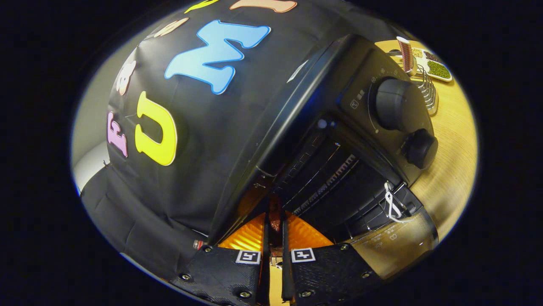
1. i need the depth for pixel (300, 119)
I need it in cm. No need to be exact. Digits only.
6
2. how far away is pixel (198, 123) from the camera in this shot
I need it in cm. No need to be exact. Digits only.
41
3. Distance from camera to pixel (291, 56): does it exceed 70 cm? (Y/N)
N.
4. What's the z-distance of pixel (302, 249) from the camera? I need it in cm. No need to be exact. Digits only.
6
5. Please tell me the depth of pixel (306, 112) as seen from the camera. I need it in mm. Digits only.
63
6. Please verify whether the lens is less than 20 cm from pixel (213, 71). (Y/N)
N.
